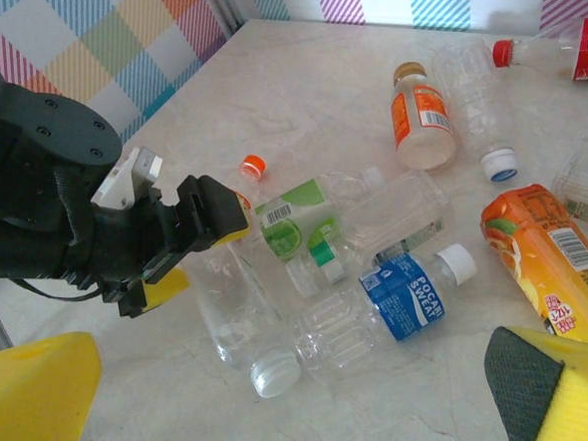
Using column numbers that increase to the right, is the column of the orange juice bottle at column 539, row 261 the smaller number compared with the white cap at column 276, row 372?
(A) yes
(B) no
B
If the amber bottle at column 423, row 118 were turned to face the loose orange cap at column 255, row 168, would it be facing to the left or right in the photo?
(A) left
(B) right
A
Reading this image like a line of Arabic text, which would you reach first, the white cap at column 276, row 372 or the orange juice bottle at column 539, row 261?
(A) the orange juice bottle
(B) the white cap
A
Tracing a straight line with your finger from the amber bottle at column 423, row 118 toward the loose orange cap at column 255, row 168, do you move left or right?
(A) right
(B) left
B
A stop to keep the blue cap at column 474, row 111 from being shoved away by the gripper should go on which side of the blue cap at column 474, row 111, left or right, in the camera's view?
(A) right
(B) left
A
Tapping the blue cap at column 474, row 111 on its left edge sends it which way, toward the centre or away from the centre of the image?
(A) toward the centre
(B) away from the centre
B
